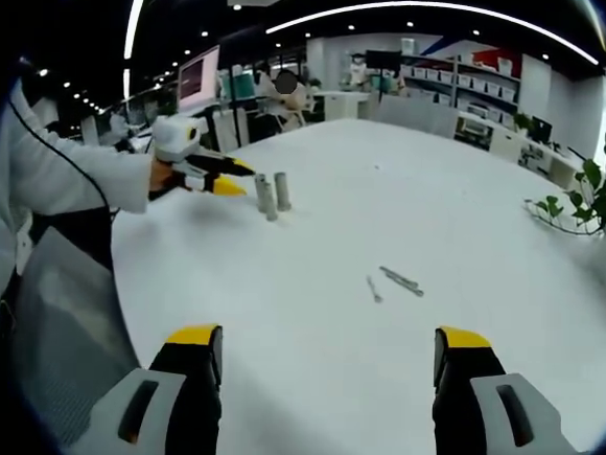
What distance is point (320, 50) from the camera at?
4464 mm.
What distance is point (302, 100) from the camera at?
2208 mm.
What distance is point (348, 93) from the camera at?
3188 mm.
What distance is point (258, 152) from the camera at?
671 mm.
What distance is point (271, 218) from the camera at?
357 mm.
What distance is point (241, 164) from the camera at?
357 mm.
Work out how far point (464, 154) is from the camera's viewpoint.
619 mm.
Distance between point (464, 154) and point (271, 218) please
735 mm.
